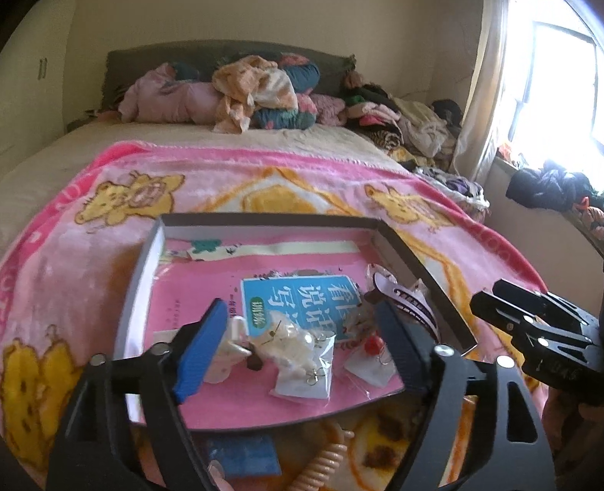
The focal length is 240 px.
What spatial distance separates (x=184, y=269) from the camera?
231 millimetres

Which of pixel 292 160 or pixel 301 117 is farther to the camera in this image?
pixel 301 117

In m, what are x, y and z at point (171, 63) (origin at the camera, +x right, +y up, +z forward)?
(-0.966, 1.345, 1.171)

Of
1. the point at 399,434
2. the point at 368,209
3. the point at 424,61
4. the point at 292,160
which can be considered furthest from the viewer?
the point at 424,61

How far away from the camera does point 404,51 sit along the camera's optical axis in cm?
158.4

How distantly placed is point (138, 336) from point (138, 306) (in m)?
0.025

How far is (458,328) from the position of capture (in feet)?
0.640

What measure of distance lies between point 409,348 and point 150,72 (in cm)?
203.2

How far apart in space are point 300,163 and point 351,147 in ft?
1.589

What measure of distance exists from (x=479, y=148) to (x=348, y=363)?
1866mm

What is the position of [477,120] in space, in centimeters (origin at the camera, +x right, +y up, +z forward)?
(130.7, 92.0, 122.2)

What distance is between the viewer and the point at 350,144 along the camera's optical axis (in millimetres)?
1008

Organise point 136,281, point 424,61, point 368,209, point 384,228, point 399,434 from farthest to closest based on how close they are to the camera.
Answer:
point 424,61, point 368,209, point 384,228, point 136,281, point 399,434

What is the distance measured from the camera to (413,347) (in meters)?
0.074

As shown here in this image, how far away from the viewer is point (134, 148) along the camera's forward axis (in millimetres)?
476

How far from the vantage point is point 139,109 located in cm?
92.1

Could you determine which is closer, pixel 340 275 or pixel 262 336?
pixel 262 336

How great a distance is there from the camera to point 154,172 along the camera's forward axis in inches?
16.00

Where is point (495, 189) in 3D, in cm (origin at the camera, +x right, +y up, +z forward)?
(145.1, 41.3, 130.6)

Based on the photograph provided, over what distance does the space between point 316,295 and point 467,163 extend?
182.0 cm

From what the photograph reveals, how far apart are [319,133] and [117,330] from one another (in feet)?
3.839

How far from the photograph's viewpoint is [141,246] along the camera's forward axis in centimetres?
24.1

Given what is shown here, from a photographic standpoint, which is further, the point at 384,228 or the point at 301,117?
the point at 301,117
